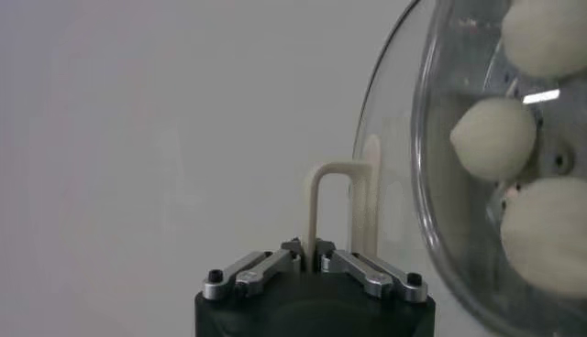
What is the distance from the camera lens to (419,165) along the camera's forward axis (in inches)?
12.12

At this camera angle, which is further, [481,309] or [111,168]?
[111,168]

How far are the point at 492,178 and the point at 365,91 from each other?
0.300m

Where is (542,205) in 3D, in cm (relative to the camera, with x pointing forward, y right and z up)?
(15.7, 13.0, -1.9)

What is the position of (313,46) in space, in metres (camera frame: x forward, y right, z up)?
(0.520, 0.032, 0.213)

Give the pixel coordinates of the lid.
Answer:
(390, 173)

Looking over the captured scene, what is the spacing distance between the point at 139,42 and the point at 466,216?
0.576m

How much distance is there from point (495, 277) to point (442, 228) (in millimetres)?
59

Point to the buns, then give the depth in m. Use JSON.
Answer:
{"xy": [494, 137], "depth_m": 0.245}

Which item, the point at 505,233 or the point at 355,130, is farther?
the point at 355,130

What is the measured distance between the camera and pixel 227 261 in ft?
1.749

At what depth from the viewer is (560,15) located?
0.175m

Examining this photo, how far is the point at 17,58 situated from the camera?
550 millimetres

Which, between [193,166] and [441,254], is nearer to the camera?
[441,254]

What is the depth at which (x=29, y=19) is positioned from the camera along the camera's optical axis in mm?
547

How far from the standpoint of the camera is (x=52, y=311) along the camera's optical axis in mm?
552

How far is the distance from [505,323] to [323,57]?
44.6cm

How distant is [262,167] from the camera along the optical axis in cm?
52.8

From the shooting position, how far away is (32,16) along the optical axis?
54.7 centimetres
